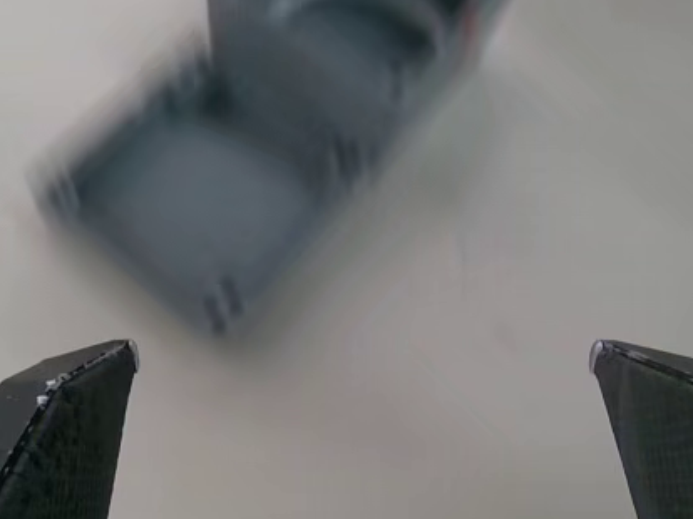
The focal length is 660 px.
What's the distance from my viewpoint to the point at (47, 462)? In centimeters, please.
It's 6.4 cm away.

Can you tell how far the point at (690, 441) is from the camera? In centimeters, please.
Somewhere near 7.7 cm.

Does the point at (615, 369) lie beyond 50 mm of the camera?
yes

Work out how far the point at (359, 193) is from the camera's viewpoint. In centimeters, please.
I'd say 22.3 cm.

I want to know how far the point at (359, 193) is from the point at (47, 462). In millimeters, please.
Around 168 mm.

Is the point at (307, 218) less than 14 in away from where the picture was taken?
yes

